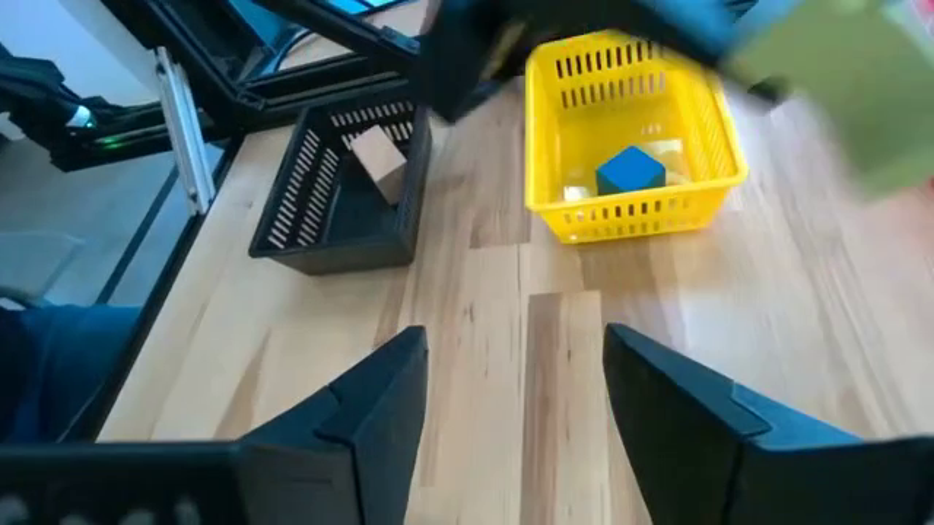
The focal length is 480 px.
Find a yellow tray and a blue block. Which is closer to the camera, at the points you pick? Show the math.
Yellow tray: at (618, 95), depth ≈ 35.9 cm
Blue block: at (634, 172), depth ≈ 28.8 cm
Compare the depths: 28.8 < 35.9
Closer: blue block
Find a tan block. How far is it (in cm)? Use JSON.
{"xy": [381, 158], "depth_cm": 36.8}
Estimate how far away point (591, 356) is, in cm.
26.8
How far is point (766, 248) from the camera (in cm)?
27.1
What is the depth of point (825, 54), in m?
0.13
